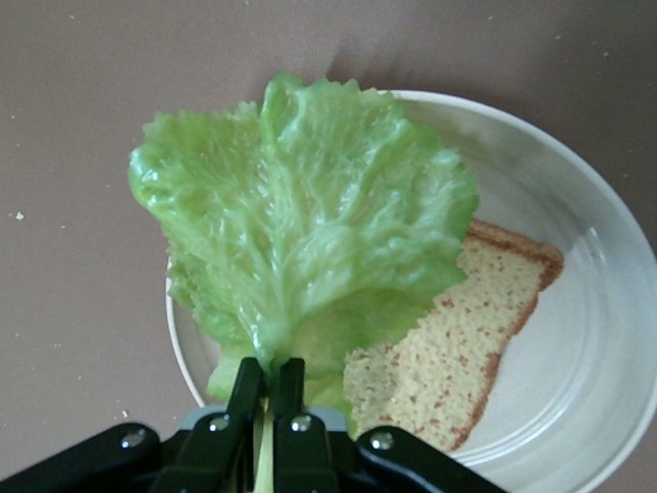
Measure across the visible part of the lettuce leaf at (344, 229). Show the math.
True size ≈ 10.2 cm
Endpoints: (172, 295), (472, 180)
Size in the image = √((472 − 172)² + (295 − 180)²) = 321 px
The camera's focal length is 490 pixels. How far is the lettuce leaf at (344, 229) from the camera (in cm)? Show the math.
Distance from the camera = focal length × true size / size in the image = 490 × 10.2 / 321 = 15.6 cm
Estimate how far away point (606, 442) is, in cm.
19.0
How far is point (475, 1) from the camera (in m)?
0.181
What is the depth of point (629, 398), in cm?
18.3
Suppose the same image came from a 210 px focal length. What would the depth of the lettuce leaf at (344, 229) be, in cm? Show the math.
Distance from the camera = focal length × true size / size in the image = 210 × 10.2 / 321 = 6.7 cm
